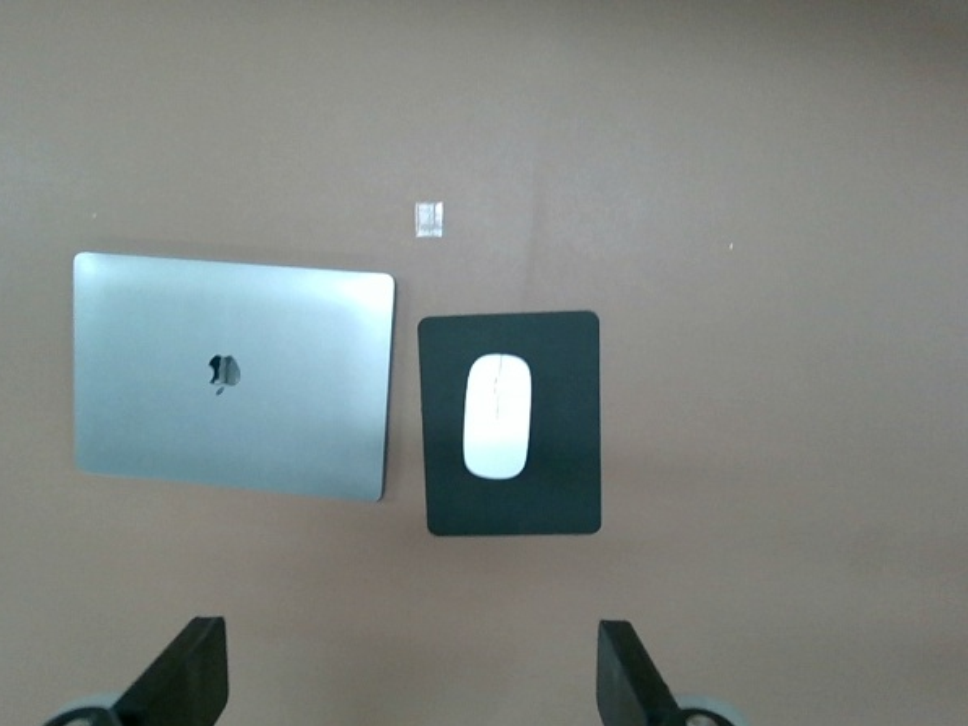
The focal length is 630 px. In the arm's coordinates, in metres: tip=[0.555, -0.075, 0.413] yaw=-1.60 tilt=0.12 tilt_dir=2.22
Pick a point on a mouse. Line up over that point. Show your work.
Mouse: pixel (497, 413)
Spot straight below the gripper: (484, 391)
Error right in the picture ≈ 0.012 m
Error up in the picture ≈ -0.021 m
Picture right, in the arm's axes = (cos(yaw), sin(yaw)) = (cos(-1.60), sin(-1.60)) = (-0.029, -1.000)
Picture up, in the arm's axes = (-sin(yaw), cos(yaw)) = (1.000, -0.029)
Move = error right × picture right + error up × picture up = 0.012 × (-0.029, -1.000) + (-0.021) × (1.000, -0.029) = (-0.021, -0.011) m
New position = tip + move = (0.555, -0.075) + (-0.021, -0.011) = (0.534, -0.086) m
Length of the move = √((-0.021)² + (-0.011)²) = 0.024 m
Lined up before the move (within 0.02 m)? 0.024 ≥ 0.02, so no
